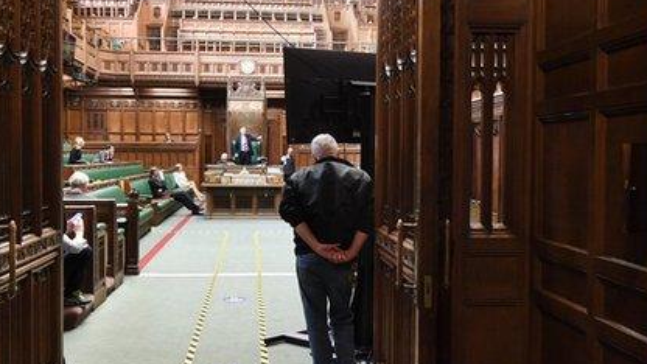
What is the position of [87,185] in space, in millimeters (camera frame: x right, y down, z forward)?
(-2660, 42, 6980)

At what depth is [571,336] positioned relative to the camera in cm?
283

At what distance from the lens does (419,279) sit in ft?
8.17

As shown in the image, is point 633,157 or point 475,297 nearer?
point 633,157

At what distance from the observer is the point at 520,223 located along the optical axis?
124 inches

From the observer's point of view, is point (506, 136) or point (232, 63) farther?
point (232, 63)

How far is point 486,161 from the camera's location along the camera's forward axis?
3.17 meters

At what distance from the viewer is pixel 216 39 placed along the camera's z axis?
1844 cm

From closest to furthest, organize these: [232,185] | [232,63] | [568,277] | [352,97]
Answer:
[568,277]
[352,97]
[232,185]
[232,63]

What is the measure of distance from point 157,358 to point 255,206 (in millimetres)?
8672

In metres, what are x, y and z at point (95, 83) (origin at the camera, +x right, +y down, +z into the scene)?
(-6.07, -2.62, 16.46)

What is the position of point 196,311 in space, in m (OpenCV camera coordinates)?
(-1.16, 1.17, 5.66)

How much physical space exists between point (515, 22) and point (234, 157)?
12814 mm

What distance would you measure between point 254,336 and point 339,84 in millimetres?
2084

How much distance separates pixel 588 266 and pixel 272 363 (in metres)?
2.42

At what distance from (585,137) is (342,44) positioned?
55.5ft

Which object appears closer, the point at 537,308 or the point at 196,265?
the point at 537,308

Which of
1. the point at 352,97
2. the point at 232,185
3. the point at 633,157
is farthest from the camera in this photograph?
the point at 232,185

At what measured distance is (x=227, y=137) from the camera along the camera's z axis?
1695cm

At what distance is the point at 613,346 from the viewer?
251cm

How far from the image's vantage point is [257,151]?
15.4 m

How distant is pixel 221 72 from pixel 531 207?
14891mm

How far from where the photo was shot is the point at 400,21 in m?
3.07
